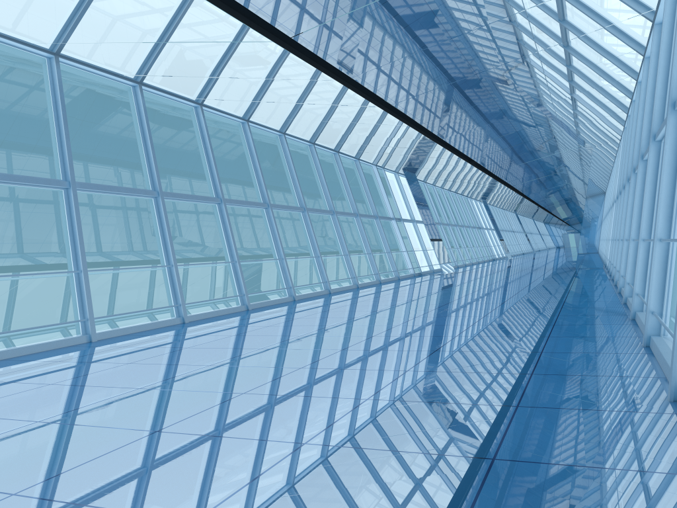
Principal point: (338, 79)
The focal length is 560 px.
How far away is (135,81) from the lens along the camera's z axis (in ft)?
36.5

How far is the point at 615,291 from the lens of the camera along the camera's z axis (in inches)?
427

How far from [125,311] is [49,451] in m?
45.9

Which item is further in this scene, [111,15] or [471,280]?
[471,280]

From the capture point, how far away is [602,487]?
230 centimetres

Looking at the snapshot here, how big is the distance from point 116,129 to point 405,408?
5014 cm

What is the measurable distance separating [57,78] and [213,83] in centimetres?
256

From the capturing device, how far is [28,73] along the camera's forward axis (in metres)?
53.4

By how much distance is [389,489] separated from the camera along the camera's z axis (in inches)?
94.5

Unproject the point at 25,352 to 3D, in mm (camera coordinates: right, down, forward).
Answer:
(-3836, 3340, 6859)

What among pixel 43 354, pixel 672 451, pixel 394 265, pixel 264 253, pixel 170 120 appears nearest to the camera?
pixel 672 451

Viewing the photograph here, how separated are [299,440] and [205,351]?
3670mm

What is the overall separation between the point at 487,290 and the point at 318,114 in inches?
224

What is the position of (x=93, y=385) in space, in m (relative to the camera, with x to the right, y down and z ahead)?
(-2.12, 2.65, 4.83)

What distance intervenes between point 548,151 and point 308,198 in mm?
21628

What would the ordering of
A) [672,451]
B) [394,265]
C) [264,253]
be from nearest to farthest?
[672,451] → [394,265] → [264,253]

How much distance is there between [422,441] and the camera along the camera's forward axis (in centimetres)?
297

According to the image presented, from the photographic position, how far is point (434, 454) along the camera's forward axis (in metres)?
2.77

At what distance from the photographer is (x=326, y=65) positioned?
8.46 meters

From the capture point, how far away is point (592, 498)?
7.25ft

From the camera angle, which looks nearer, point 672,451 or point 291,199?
point 672,451

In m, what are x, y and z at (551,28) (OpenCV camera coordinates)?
(3.30, -0.80, 8.70)

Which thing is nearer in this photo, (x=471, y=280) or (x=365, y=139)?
(x=365, y=139)
